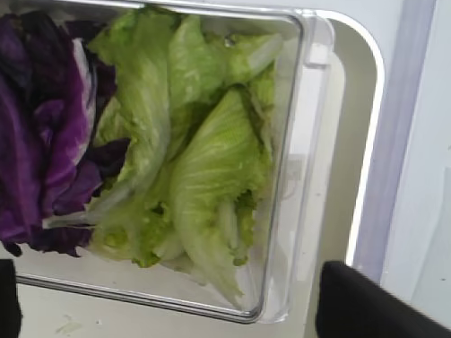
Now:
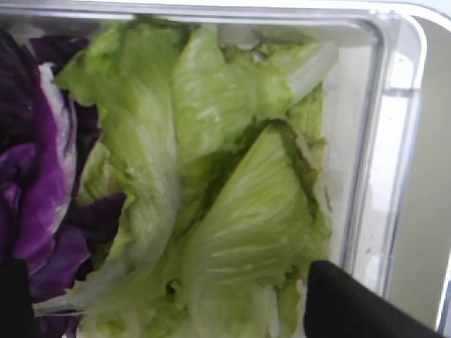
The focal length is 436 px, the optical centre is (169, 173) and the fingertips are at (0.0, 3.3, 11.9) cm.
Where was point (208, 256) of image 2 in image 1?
[187, 176]
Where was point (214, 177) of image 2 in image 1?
[194, 121]
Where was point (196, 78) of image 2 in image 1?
[184, 49]
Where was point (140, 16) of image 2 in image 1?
[148, 5]
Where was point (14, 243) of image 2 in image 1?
[46, 171]
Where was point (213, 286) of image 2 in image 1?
[190, 199]
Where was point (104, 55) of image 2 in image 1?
[123, 28]
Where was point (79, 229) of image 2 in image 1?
[94, 163]
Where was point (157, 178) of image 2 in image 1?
[154, 126]
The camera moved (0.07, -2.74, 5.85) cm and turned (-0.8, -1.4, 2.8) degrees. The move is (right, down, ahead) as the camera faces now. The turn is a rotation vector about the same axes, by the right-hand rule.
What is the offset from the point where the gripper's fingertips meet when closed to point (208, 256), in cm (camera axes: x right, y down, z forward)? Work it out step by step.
Match in image 1: (187, 176)
Lens distortion: small
With the camera's turn undone = (187, 176) rotated by (0.8, 1.4, -2.8) degrees = (198, 169)
Disparity in y = 169 − 256 = -87 px
Pixels from centre = 169 − 173 = -4 px
Depth = (focal length × move down − pixels from centre × move ahead) / disparity = (436 × (-2.74) − (-4) × 5.85) / (-87) = (-1194.64 − (-23.4)) / (-87) = -1171.24 / (-87) = 13.5 cm
Right of the camera = (x − centre x) × depth / focal length = (208 − 169) × 13.5 / 436 = 1.2 cm
Down from the camera = (y − centre y) × depth / focal length = (256 − 173) × 13.5 / 436 = 2.6 cm
Offset = (right, down, depth) − fingertips = (1.2, 2.6, 13.5) − (0.0, 3.3, 11.9) = (1.2, -0.7, 1.6) cm
Between the fingers? no
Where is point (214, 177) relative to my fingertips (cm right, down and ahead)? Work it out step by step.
Match in image 1: (194, 121)
Lens distortion: small
With the camera's turn undone = (194, 121) rotated by (0.8, 1.4, -2.8) degrees = (202, 113)
Disparity in y = 113 − 177 = -64 px
Pixels from centre = 113 − 173 = -60 px
Depth = (focal length × move down − pixels from centre × move ahead) / disparity = (436 × (-2.74) − (-60) × 5.85) / (-64) = (-1194.64 − (-351)) / (-64) = -843.64 / (-64) = 13.2 cm
Right of the camera = (x − centre x) × depth / focal length = (214 − 169) × 13.2 / 436 = 1.4 cm
Down from the camera = (y − centre y) × depth / focal length = (177 − 173) × 13.2 / 436 = 0.1 cm
Offset = (right, down, depth) − fingertips = (1.4, 0.1, 13.2) − (0.0, 3.3, 11.9) = (1.4, -3.2, 1.3) cm
Between the fingers? no
